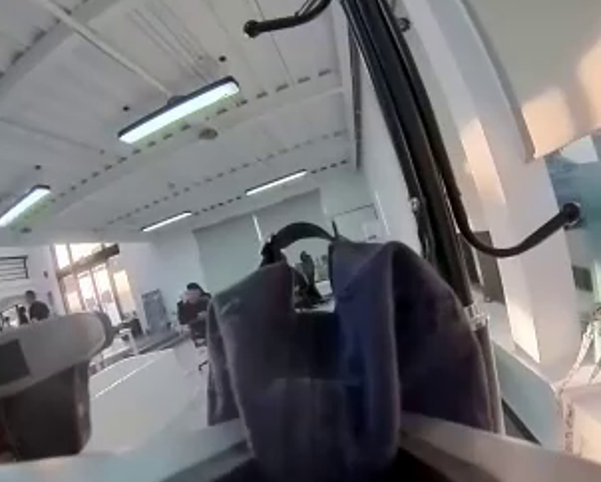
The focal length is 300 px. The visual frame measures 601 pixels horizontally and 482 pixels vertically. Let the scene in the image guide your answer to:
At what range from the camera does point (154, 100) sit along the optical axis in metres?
2.696

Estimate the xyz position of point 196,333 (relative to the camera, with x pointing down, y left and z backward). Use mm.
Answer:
(1265, 1462, -3966)

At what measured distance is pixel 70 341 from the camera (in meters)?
0.137

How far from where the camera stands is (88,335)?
145 mm

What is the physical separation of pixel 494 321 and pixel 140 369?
9.311 feet

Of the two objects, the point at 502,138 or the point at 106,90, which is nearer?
the point at 502,138

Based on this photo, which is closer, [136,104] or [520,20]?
[520,20]

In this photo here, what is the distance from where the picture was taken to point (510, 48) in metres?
0.762

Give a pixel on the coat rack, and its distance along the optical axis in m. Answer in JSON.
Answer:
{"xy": [367, 36], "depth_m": 0.291}

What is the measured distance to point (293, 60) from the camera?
271.7 centimetres

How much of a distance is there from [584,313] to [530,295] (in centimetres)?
26.7

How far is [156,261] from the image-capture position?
4623 millimetres

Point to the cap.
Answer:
(331, 335)

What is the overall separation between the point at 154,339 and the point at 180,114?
131.71 inches

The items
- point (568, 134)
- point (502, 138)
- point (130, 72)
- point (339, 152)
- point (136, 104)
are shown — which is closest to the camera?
point (568, 134)

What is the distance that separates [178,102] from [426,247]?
104.95 inches

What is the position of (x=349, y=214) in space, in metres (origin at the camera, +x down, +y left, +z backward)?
(-0.375, -0.668, -4.095)

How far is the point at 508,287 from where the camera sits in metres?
1.033

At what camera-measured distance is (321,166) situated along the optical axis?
4224mm
